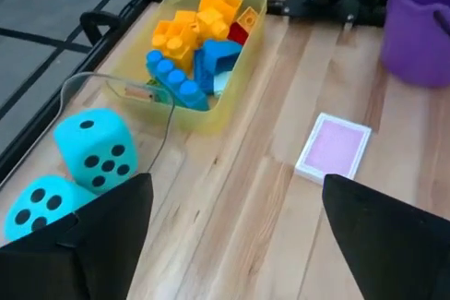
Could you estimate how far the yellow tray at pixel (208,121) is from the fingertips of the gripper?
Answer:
About 29.5 centimetres.
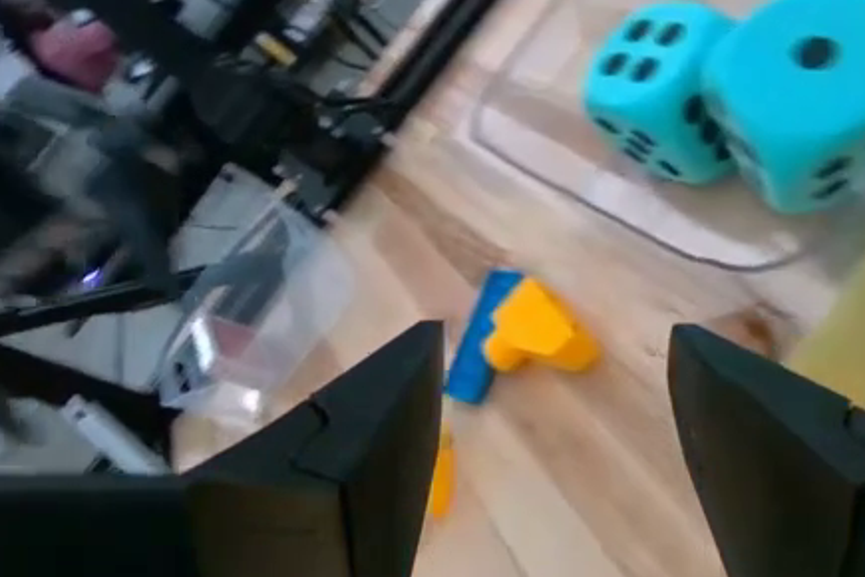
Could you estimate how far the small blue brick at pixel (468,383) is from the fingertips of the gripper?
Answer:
About 33.9 centimetres.
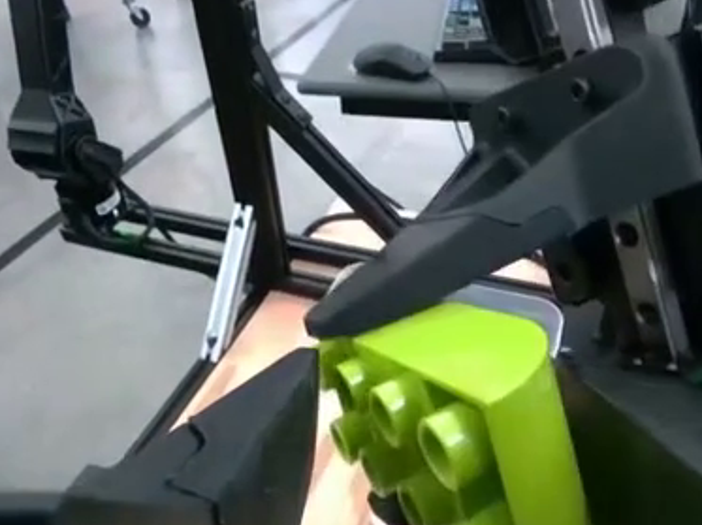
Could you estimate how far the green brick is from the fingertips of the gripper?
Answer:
About 3.1 centimetres.
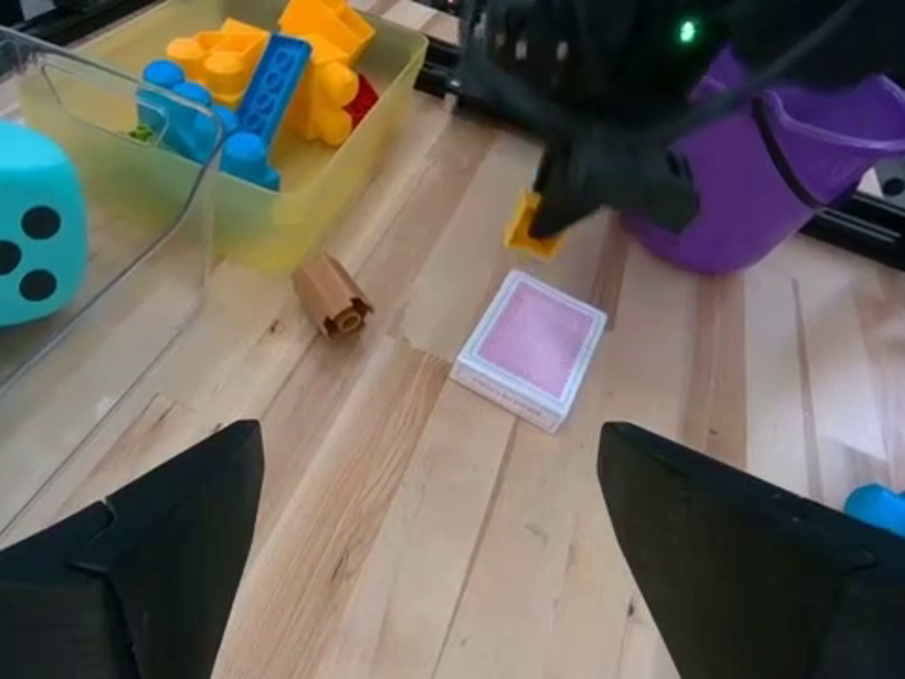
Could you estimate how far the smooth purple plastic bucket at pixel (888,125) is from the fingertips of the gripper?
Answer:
About 44.6 centimetres.
